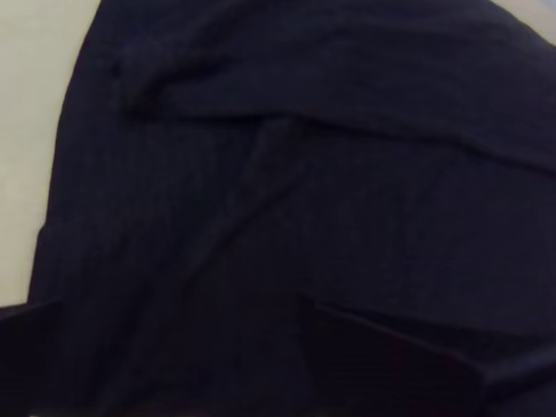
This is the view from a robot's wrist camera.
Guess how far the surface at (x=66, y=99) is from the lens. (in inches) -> ~6.7in
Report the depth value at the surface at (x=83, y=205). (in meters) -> ~0.160m
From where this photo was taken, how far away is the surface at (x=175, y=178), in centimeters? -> ~17.7cm
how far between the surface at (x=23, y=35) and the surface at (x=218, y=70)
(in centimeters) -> ~11.5cm
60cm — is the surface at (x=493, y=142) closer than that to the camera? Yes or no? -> yes
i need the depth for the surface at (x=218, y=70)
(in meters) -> ~0.196m
